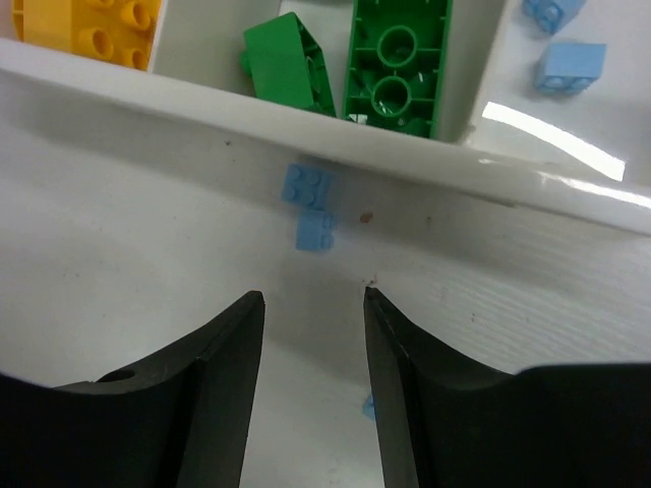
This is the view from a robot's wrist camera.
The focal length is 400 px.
- The light blue lego at (571, 66) gets reached by a sideways scan starting at the image centre if the scan goes which way, left or right?
- right
- To get the light blue lego at (571, 66) sliding toward the tiny blue brick at (306, 187), which side of it do I hit, right or left, camera view?
- right
